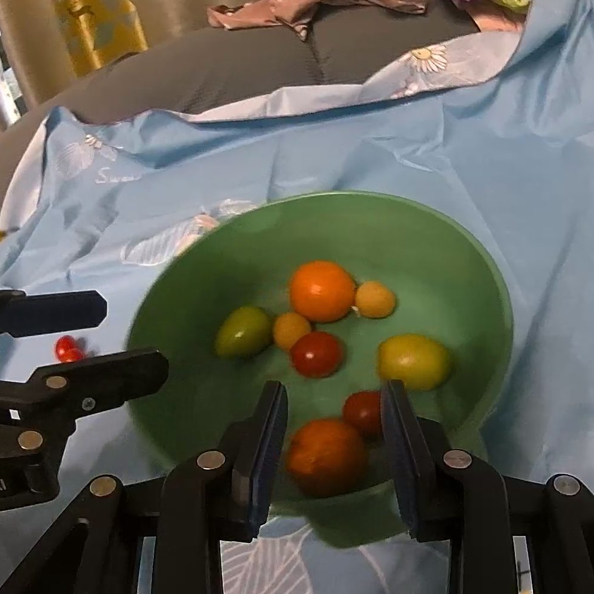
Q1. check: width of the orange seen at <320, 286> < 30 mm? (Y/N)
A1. N

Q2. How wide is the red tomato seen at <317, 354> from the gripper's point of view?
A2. around 32 mm

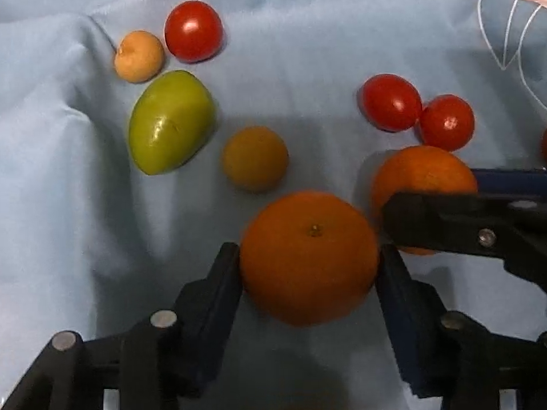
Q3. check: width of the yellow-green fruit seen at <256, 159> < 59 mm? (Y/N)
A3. Y

